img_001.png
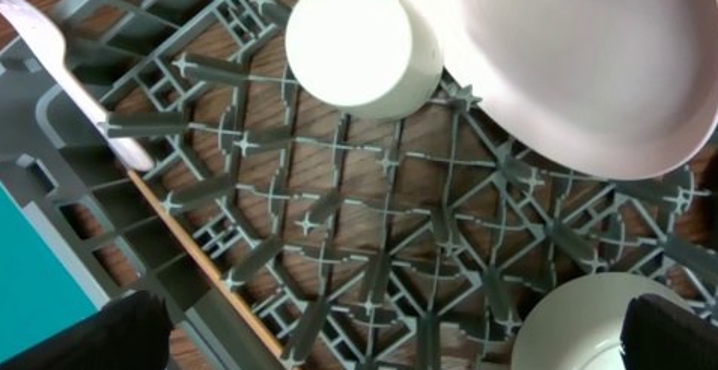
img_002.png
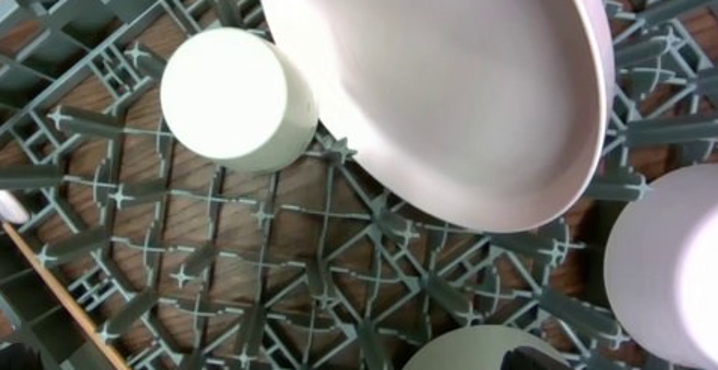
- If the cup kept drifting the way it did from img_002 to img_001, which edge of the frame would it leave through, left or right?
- Right
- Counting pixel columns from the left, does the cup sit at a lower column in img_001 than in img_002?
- No
